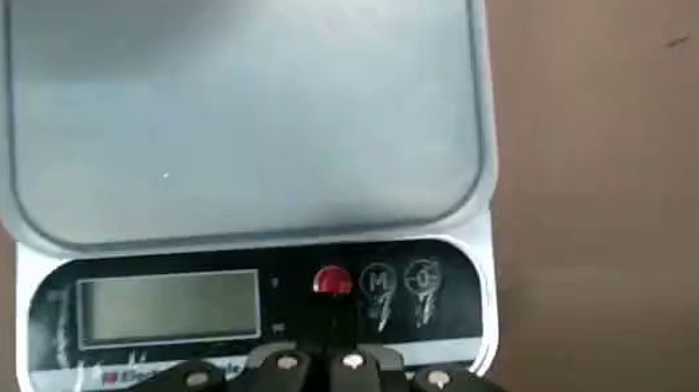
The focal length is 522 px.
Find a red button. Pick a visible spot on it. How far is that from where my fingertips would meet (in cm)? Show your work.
Where the fingertips would meet: pixel (336, 321), depth ≈ 15.6 cm
Red button: pixel (331, 282), depth ≈ 16.3 cm
Forward = object depth − fingertip depth = 16.3 − 15.6 = 0.7 cm
Right of the fingertips ≈ -0.2 cm
Down from the fingertips ≈ -1.0 cm
Straight-line distance = √(forward² + right² + down²) = √(0.7² + (-0.2)² + (-1.0)²) = 1.2 cm
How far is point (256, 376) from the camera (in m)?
0.105
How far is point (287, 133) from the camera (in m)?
0.150
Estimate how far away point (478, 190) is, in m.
0.155
